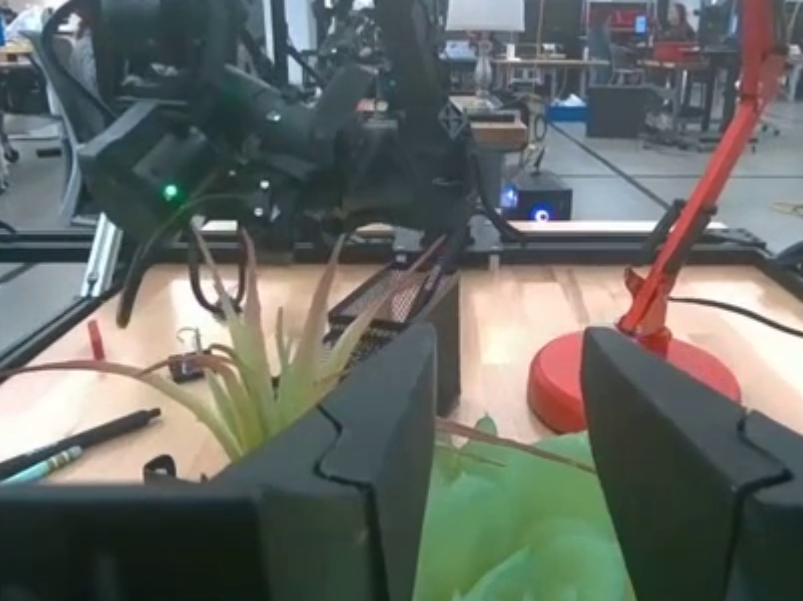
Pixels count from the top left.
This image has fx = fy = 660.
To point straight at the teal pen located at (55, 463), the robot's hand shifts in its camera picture down.
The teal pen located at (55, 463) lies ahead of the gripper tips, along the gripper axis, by 23.5 cm.
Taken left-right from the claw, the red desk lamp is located 6.8 cm to the right.
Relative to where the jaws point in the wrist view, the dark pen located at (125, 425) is 19.8 cm down.
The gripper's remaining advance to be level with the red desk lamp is 32.5 cm.
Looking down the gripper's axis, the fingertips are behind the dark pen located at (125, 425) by 27.3 cm.
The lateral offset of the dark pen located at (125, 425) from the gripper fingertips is 22.8 cm to the left.
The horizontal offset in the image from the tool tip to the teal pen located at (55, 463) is 25.5 cm to the left.
